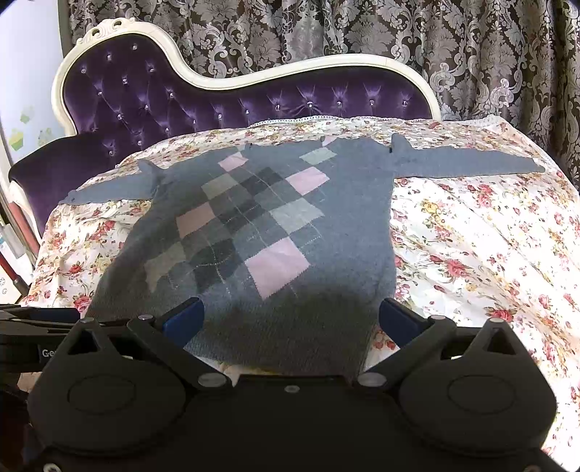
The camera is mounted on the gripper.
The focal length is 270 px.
What distance is the spot at pixel (x=422, y=40) from the camera at in inches?
=> Roughly 24.1 inches.
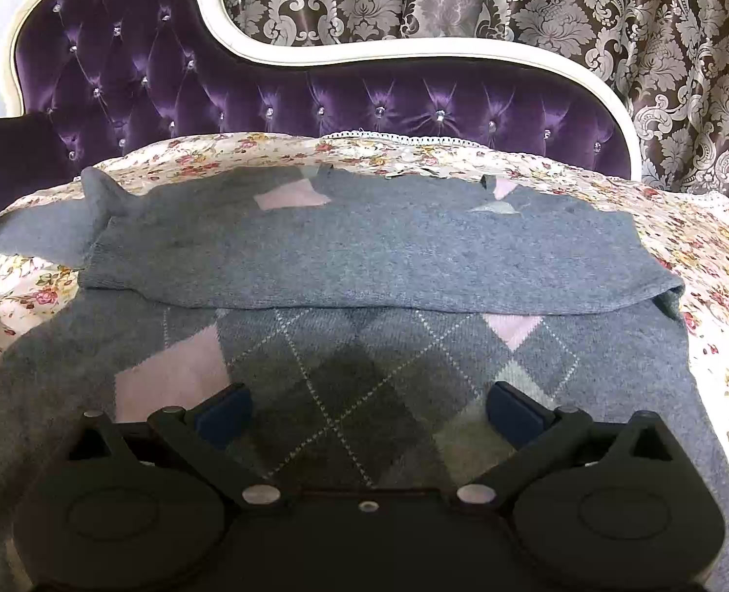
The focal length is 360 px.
What distance is the spot at pixel (x=354, y=342) from the camera at in inches?
=> Roughly 6.1 inches.
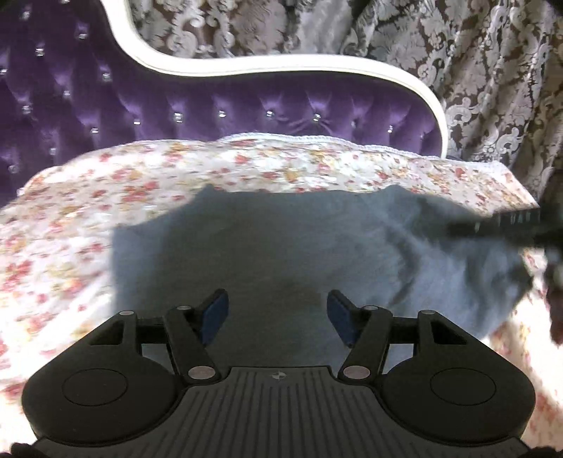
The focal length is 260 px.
What distance is the spot at pixel (x=385, y=246) from the camera at in inches?
=> Roughly 11.0 inches.
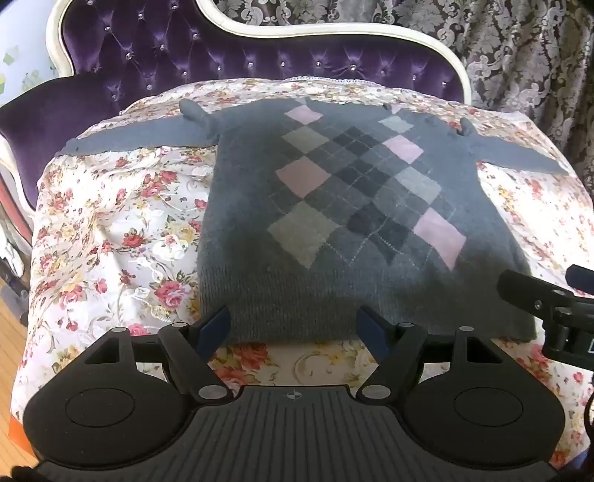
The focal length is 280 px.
What distance is the spot at pixel (x=203, y=194) from the camera at in inches?
=> Roughly 11.4 inches.
